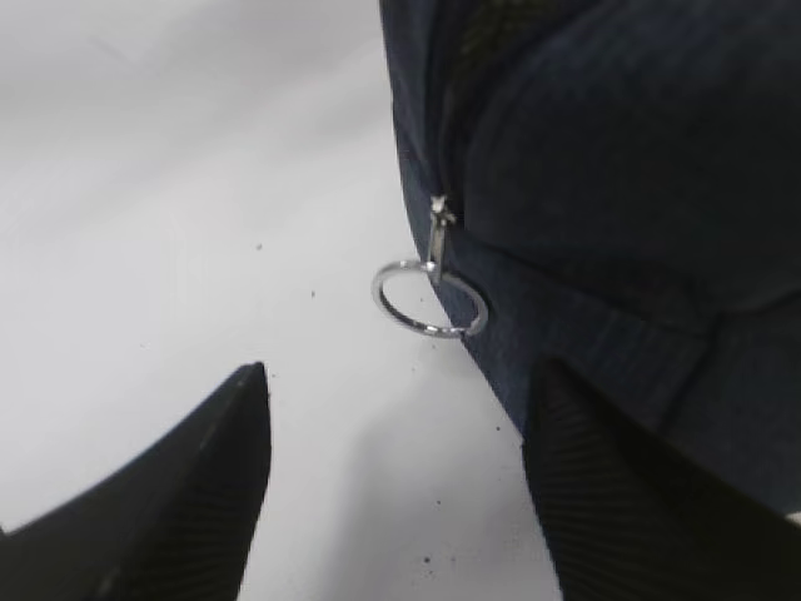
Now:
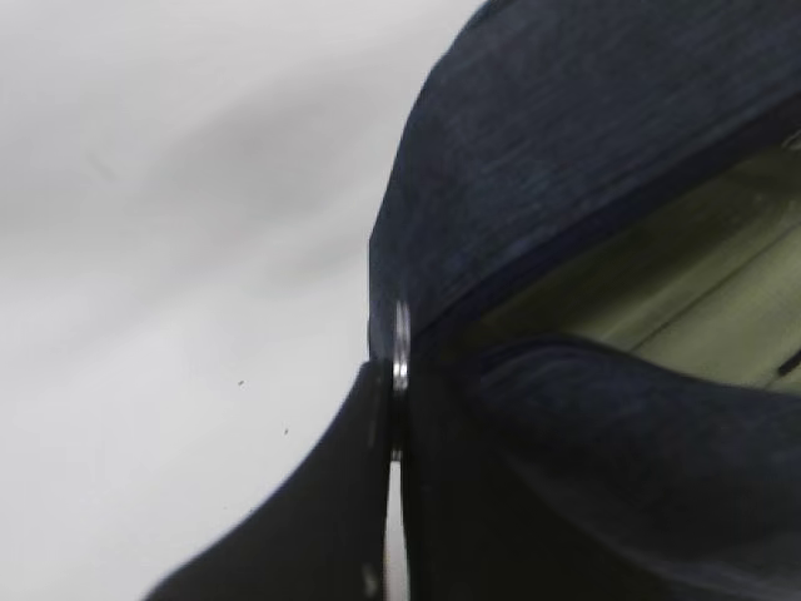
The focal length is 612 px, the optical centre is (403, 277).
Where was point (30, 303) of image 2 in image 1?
[20, 172]
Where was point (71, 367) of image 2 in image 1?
[63, 233]
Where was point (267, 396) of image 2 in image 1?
[284, 252]
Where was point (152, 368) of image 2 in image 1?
[152, 229]
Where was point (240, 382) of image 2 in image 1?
[253, 239]
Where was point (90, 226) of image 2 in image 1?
[85, 91]
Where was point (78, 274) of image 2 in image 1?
[71, 140]
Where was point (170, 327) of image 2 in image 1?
[173, 186]
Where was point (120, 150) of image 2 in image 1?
[118, 17]
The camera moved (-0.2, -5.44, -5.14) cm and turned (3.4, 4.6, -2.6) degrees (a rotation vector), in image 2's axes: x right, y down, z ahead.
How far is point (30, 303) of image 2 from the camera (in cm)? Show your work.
In image 1: (20, 172)
Lens distortion: small
Corrected for the turn = (20, 172) rotated by (-3.4, -4.6, 2.6) degrees = (-43, 185)
Parallax in y = 185 − 303 = -118 px
Pixels from centre = 185 − 277 = -92 px
Depth = (focal length × move down − pixels from centre × move ahead) ÷ parallax = (612 × (-5.44) − (-92) × (-5.14)) ÷ (-118) = (-3329.28 − 472.88) ÷ (-118) = -3802.16 ÷ (-118) = 32.2 cm
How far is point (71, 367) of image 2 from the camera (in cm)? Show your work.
In image 1: (63, 233)
Lens distortion: small
Corrected for the turn = (63, 233) rotated by (-3.4, -4.6, 2.6) degrees = (-1, 251)
Parallax in y = 251 − 367 = -116 px
Pixels from centre = 251 − 277 = -26 px
Depth = (focal length × move down − pixels from centre × move ahead) ÷ parallax = (612 × (-5.44) − (-26) × (-5.14)) ÷ (-116) = (-3329.28 − 133.64) ÷ (-116) = -3462.92 ÷ (-116) = 29.9 cm
